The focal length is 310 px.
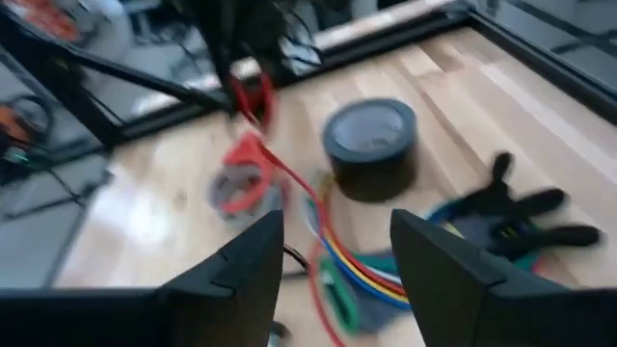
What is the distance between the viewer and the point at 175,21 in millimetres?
2185

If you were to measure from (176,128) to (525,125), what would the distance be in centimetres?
58.1

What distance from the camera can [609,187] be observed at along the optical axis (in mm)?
295

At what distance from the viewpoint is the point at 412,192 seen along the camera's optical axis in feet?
1.173

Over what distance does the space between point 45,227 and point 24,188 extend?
2.196ft

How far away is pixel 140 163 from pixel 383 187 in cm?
45.5

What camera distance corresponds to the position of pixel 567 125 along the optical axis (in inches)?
13.97

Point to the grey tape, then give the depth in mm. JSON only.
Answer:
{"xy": [370, 145], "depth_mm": 327}

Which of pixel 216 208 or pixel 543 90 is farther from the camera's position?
pixel 543 90

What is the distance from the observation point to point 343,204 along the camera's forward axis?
0.374m

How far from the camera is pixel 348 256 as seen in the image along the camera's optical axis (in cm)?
30.7

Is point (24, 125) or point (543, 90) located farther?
point (24, 125)

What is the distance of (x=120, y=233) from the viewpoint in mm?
455

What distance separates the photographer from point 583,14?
175.4 cm

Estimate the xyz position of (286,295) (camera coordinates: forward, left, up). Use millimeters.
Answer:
(317, 21, -127)

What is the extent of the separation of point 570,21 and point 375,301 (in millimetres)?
2266

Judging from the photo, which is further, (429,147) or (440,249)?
(429,147)

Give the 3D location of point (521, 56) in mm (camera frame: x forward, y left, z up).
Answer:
(457, -319, 170)
